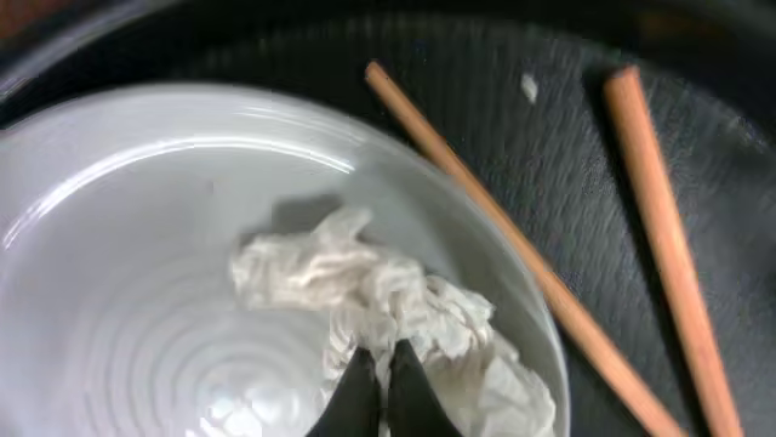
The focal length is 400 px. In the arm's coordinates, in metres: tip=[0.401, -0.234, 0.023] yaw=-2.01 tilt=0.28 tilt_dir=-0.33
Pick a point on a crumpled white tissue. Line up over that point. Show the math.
Crumpled white tissue: at (386, 301)
Going straight down, the gripper lands at: (388, 317)
Offset right in the picture: about 0.000 m
Offset up in the picture: about 0.010 m
Picture right, in the arm's axes = (cos(yaw), sin(yaw)) = (cos(-2.01), sin(-2.01)) = (-0.425, -0.905)
Picture up, in the arm's axes = (-sin(yaw), cos(yaw)) = (0.905, -0.425)
Move = offset right * picture right + offset up * picture up = 0.000 * (-0.425, -0.905) + 0.010 * (0.905, -0.425) = (0.009, -0.004) m
New position = tip + move = (0.401, -0.234) + (0.009, -0.004) = (0.410, -0.238) m
Length of the move = sqrt(0.009^2 + (-0.004)^2) = 0.010 m
Lined up before the move (within 0.02 m)? 0.010 < 0.02, so yes
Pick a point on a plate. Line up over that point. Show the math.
Plate: at (147, 279)
Going straight down, the gripper lands at: (388, 317)
Offset right in the picture: about -0.071 m
Offset up in the picture: about 0.012 m
Picture right, in the arm's axes = (cos(yaw), sin(yaw)) = (cos(-2.01), sin(-2.01)) = (-0.425, -0.905)
Picture up, in the arm's axes = (-sin(yaw), cos(yaw)) = (0.905, -0.425)
Move = offset right * picture right + offset up * picture up = -0.071 * (-0.425, -0.905) + 0.012 * (0.905, -0.425) = (0.041, 0.059) m
New position = tip + move = (0.401, -0.234) + (0.041, 0.059) = (0.442, -0.175) m
Length of the move = sqrt(0.041^2 + 0.059^2) = 0.072 m
Lined up before the move (within 0.02 m)? 0.072 >= 0.02, so no
